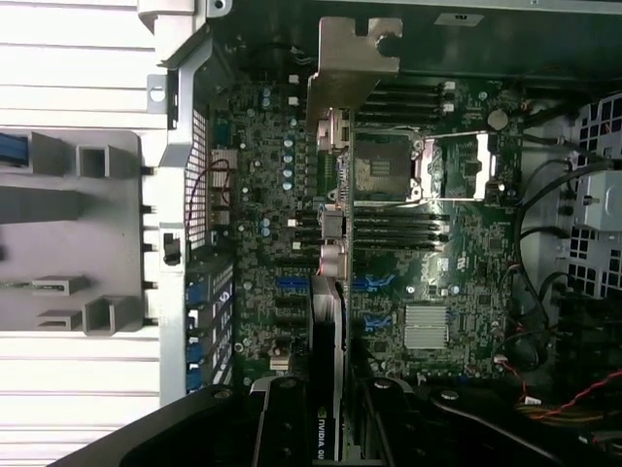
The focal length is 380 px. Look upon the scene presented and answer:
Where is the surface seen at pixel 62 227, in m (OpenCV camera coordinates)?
(-0.255, -0.011, 0.391)

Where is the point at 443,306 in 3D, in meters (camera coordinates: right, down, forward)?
(0.136, 0.070, 0.389)

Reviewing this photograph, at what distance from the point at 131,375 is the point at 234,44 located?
346mm

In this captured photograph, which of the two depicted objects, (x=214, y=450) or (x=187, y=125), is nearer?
(x=214, y=450)

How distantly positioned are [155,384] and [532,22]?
0.47 metres

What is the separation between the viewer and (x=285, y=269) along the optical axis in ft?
1.26

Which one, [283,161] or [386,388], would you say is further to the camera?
[283,161]

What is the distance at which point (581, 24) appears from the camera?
256mm

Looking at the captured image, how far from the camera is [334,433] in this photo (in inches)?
5.08

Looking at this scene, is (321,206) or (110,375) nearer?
(321,206)

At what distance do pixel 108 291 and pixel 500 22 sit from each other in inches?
16.60

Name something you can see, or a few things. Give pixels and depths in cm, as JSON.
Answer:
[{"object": "gpu", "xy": [328, 321], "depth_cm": 13.5}]

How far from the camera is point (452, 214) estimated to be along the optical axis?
384mm

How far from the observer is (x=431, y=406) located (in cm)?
9.8

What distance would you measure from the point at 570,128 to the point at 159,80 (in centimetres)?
40.2

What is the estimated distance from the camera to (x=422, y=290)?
39.1 cm

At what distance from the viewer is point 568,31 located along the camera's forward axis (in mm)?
269

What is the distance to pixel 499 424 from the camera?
0.09 meters
